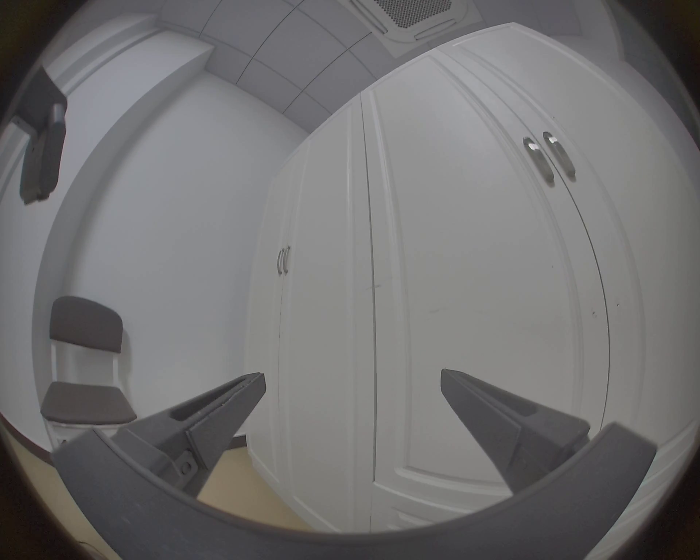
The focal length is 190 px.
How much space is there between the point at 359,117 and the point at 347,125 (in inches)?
2.60

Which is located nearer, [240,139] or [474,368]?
[474,368]

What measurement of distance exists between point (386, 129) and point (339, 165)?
0.198m

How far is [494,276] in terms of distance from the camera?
241mm

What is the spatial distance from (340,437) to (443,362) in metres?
0.315

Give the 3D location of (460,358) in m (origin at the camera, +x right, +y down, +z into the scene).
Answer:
(0.172, 0.120, 0.252)

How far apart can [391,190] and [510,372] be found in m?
0.424

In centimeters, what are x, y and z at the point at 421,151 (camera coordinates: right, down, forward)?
(16.9, -30.2, 37.1)

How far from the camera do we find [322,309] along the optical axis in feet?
1.628

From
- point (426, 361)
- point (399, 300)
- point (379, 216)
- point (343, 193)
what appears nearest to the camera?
point (426, 361)

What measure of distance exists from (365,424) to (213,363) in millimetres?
992

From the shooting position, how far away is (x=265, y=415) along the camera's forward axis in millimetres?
617

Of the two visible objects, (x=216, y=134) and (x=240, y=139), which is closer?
(x=216, y=134)

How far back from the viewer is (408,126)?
0.411 metres

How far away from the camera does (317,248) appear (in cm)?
57.0

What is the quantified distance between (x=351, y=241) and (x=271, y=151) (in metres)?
1.563

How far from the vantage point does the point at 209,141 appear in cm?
97.7

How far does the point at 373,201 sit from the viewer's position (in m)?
0.444

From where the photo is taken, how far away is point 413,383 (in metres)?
0.294

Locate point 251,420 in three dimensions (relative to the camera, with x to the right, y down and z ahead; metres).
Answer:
(-0.470, 0.669, 0.712)

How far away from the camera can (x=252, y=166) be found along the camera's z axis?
1247 millimetres

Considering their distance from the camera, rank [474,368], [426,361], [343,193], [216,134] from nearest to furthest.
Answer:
[474,368] < [426,361] < [343,193] < [216,134]

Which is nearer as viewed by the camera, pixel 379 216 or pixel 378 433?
pixel 378 433
